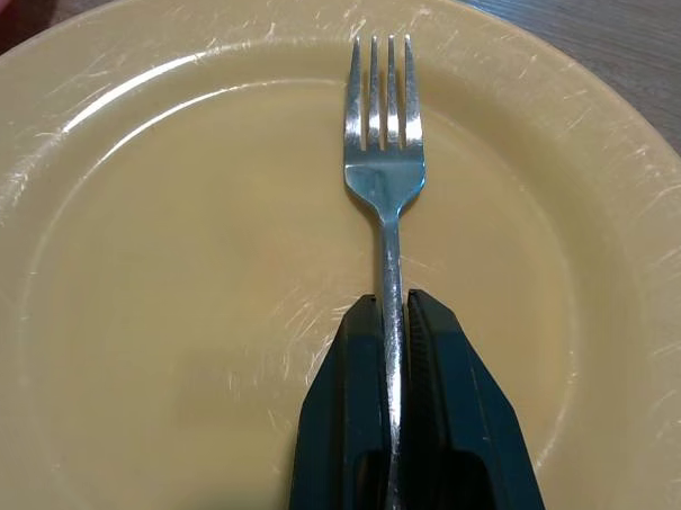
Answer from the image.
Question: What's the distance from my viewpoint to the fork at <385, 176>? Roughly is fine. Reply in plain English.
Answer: 13 centimeters, roughly.

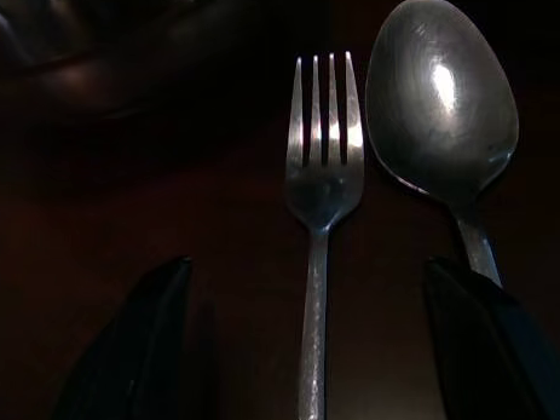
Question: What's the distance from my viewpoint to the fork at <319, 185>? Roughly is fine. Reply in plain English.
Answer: 12 centimeters, roughly.

